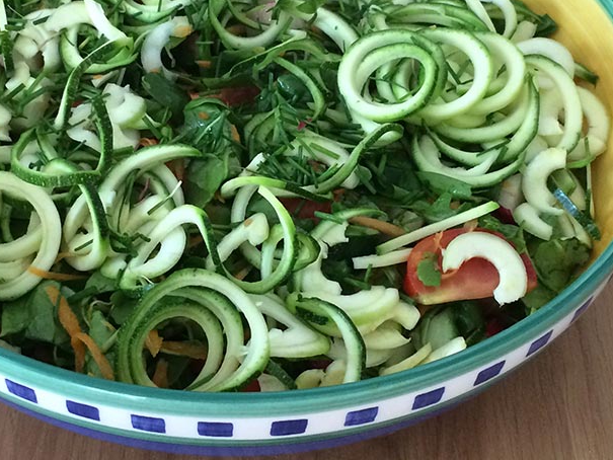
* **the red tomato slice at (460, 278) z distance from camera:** 49 centimetres
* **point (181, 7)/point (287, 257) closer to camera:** point (287, 257)
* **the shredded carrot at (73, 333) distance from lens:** 47 centimetres
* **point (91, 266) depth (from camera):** 49 centimetres
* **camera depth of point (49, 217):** 49 centimetres
